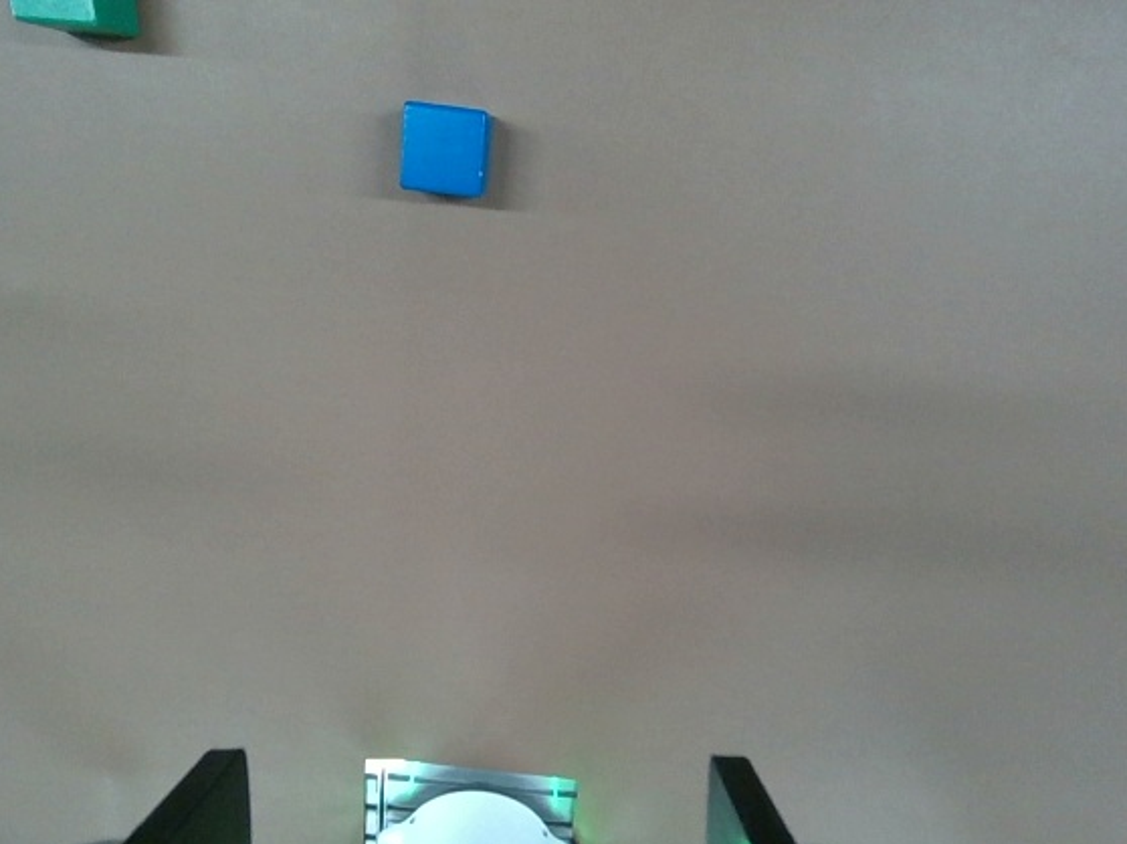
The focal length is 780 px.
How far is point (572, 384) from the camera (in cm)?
57.5
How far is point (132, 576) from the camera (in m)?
0.647
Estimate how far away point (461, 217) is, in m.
0.530
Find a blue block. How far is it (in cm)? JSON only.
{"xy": [445, 136], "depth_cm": 46.9}
